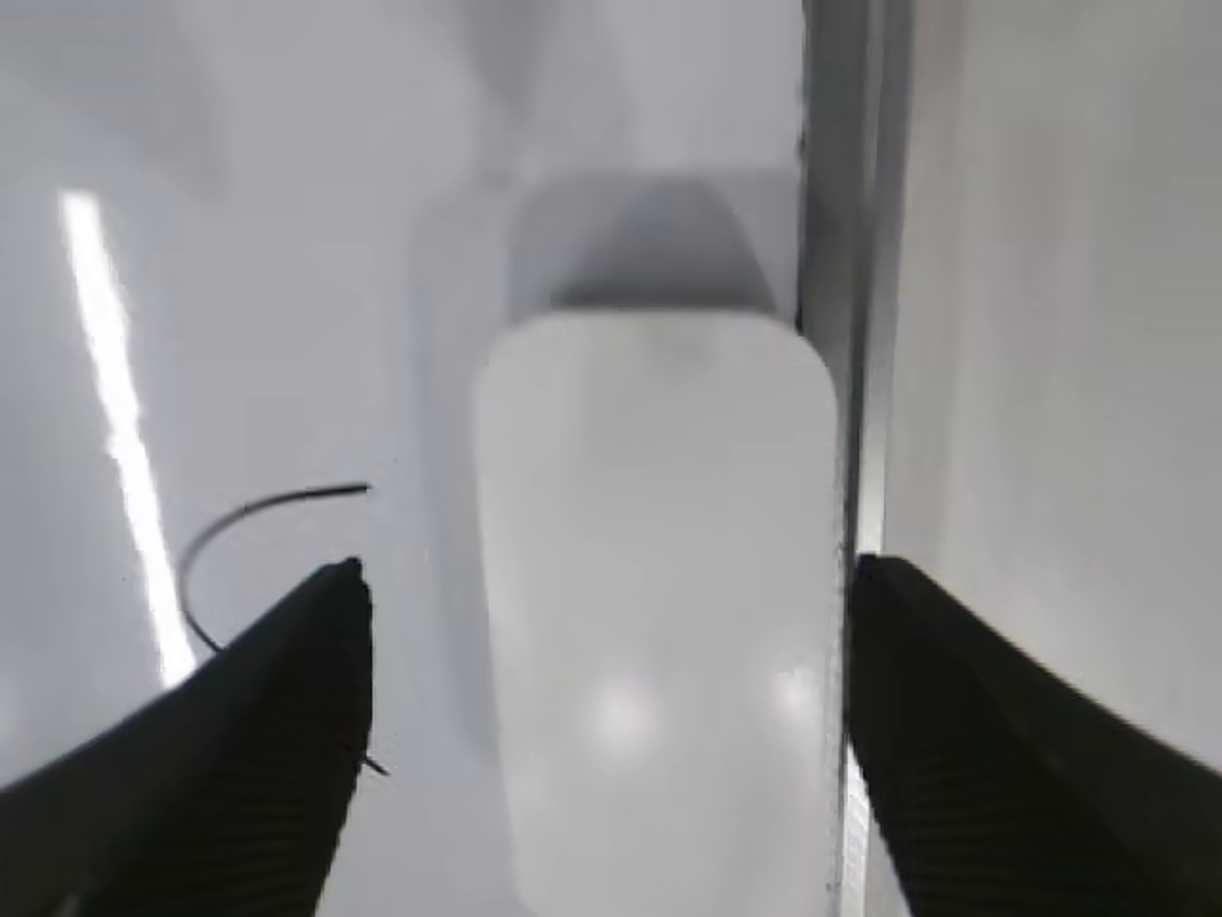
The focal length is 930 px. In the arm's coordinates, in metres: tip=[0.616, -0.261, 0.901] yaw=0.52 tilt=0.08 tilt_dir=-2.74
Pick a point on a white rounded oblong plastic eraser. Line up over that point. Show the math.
White rounded oblong plastic eraser: pixel (655, 447)
Going straight down, the gripper lands at: (619, 485)
Gap right in the image ≈ 0.005 m
Gap up in the image ≈ 0.007 m
Image right, in the arm's axes = (cos(yaw), sin(yaw)) = (cos(0.52), sin(0.52)) = (0.868, 0.497)
Image up, in the arm's axes = (-sin(yaw), cos(yaw)) = (-0.497, 0.868)
Move = gap right × image right + gap up × image up = 0.005 × (0.868, 0.497) + 0.007 × (-0.497, 0.868) = (0.001, 0.009) m
New position = tip + move = (0.616, -0.261) + (0.001, 0.009) = (0.617, -0.252) m
Distance to move = √(0.001² + 0.009²) = 0.009 m
Lined up before the move (within 0.02 m)? 0.009 < 0.02, so yes
